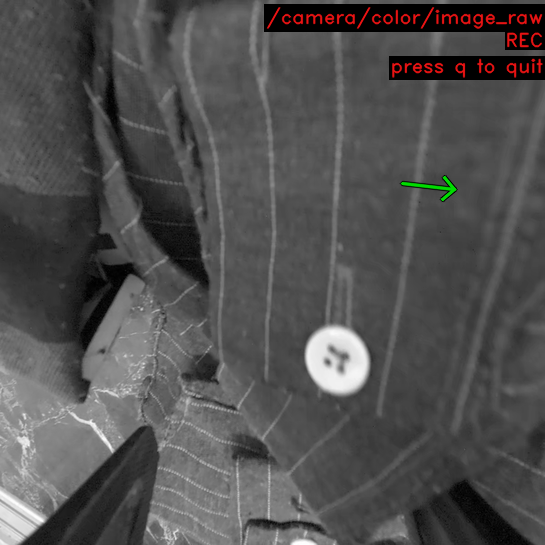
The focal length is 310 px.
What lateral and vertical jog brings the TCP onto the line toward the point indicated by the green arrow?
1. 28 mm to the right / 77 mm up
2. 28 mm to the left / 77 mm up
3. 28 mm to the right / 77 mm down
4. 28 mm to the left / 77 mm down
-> 1
